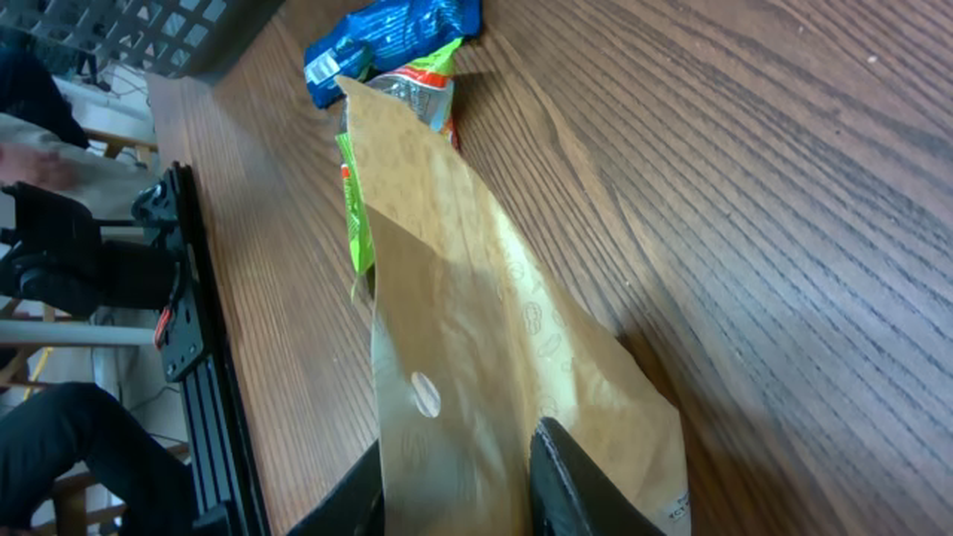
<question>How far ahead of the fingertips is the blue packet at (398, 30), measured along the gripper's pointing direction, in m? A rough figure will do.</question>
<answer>approx. 0.31m</answer>
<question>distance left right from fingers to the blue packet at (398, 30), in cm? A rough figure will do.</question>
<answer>left: 6cm</answer>
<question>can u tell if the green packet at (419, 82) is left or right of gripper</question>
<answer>left</answer>
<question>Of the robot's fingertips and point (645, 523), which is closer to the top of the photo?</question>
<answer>the robot's fingertips</answer>
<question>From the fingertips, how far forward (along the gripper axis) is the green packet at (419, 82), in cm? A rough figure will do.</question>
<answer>approx. 25cm</answer>
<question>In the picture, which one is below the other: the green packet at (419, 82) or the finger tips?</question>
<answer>the finger tips</answer>
